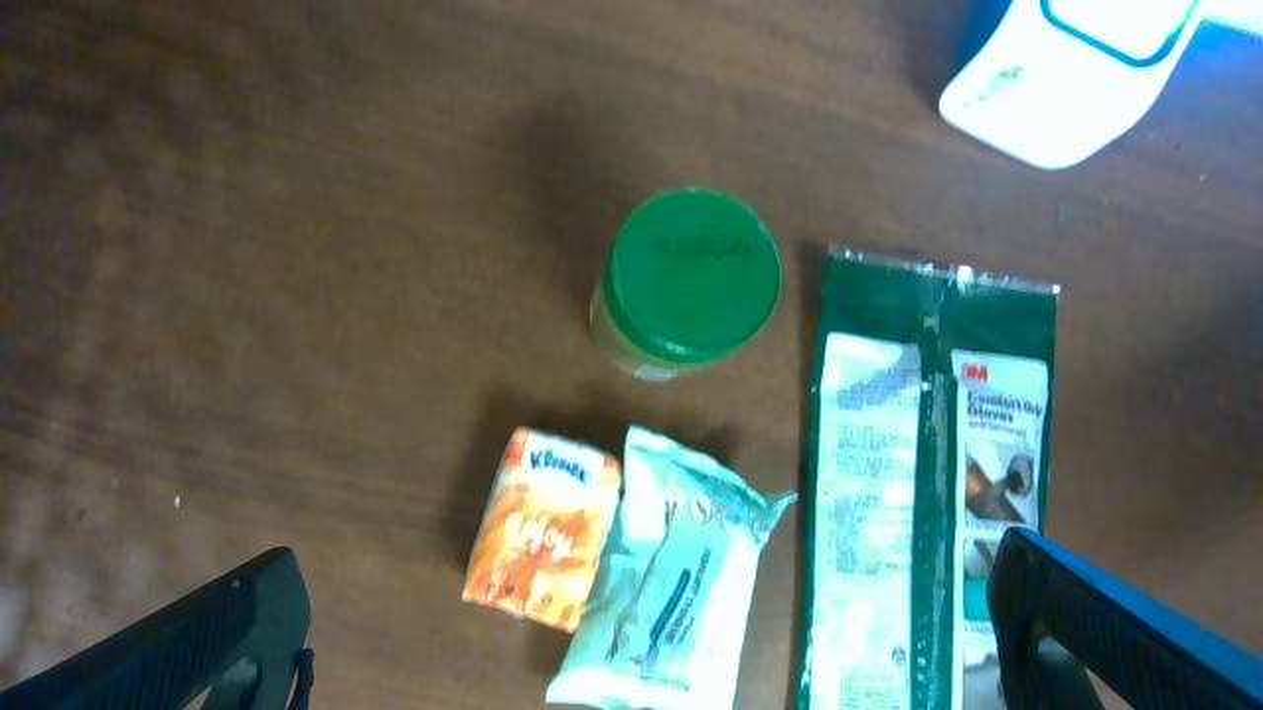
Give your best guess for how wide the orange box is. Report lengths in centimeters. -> 5.1 centimetres
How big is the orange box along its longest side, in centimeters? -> 7.4 centimetres
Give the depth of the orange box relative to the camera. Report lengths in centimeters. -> 27.6 centimetres
